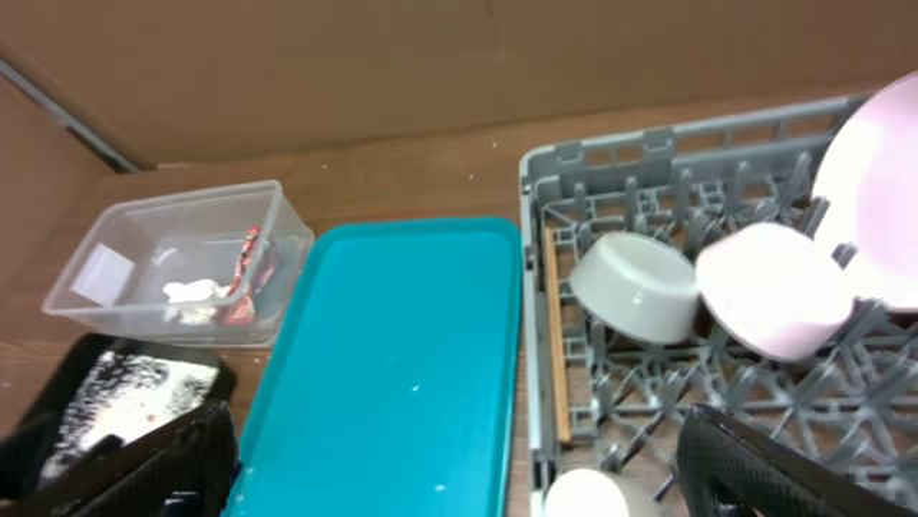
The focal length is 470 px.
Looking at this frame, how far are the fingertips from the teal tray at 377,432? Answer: 17.2 inches
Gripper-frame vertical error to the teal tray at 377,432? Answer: 12.0 inches down
